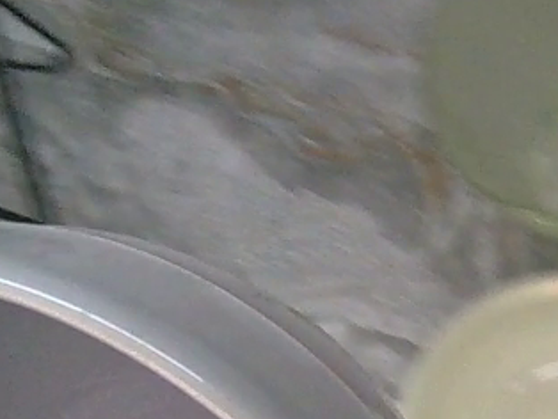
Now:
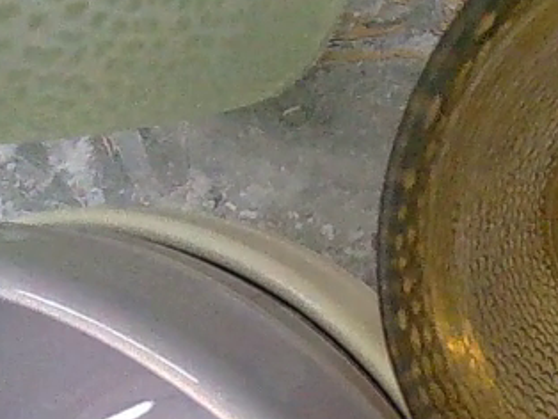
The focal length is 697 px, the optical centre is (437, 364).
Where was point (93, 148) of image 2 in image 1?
[499, 254]
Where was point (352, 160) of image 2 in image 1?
out of view
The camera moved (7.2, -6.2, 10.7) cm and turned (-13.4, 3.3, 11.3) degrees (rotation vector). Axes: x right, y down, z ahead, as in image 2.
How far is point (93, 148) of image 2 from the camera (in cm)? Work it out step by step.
Match in image 1: (499, 254)
Lens distortion: small
Without the rotation = (499, 254) rotated by (13.4, -3.3, -11.3) degrees = (421, 72)
Shift in x = 421 - 93 = 328 px
Pixels from centre = 421 - 437 = -16 px
Depth = (focal length × move right - pixels from centre × move ahead) / shift = (697 × 7.2 - (-16) × 10.7) / 328 = (5018.4 - (-171.2)) / 328 = 5189.6 / 328 = 15.8 cm
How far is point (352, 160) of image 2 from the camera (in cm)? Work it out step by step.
Match in image 1: out of view, so can't triangulate
Depth ≈ 14.6 cm
